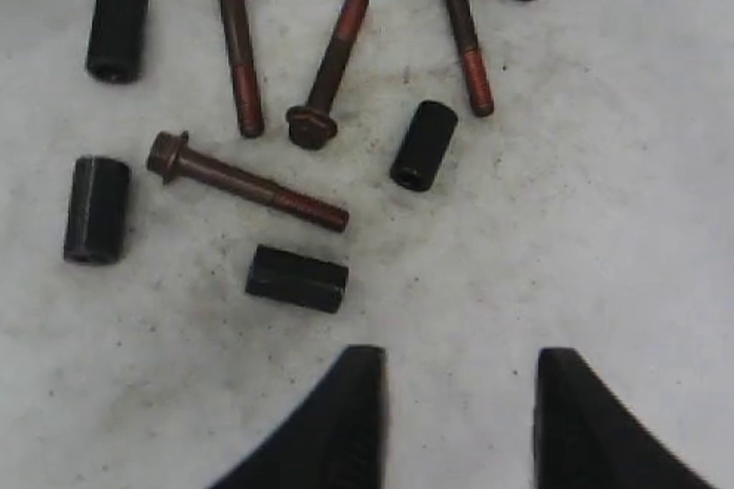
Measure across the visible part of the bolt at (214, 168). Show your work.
True size ≈ 6.4 cm
Opposite edges: (150, 150), (323, 200)
Size in pixels = √((323 − 150)² + (200 − 150)²) = 180 px
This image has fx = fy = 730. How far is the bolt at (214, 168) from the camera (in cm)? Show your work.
Distance from the camera = focal length × true size / size in pixels = 730 × 6.4 / 180 = 26.0 cm
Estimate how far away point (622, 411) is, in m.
0.10
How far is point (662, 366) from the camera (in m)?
0.30
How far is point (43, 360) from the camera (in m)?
0.24
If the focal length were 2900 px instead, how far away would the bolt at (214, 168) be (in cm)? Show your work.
Distance from the camera = focal length × true size / size in pixels = 2900 × 6.4 / 180 = 103.1 cm
